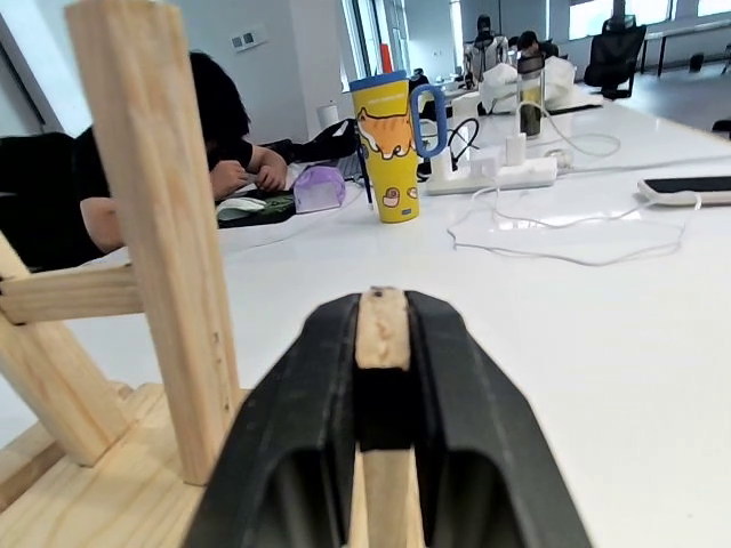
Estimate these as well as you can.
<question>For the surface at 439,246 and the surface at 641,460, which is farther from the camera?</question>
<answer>The surface at 439,246</answer>
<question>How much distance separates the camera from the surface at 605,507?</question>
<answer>15.9 centimetres</answer>
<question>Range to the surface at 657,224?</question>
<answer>37.8 centimetres</answer>
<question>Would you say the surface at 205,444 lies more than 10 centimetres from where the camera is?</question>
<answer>Yes</answer>
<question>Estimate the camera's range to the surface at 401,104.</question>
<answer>48.0 centimetres</answer>
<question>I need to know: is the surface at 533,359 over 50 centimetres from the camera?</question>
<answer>No</answer>
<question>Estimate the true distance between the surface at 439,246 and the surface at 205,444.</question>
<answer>34.4 centimetres</answer>
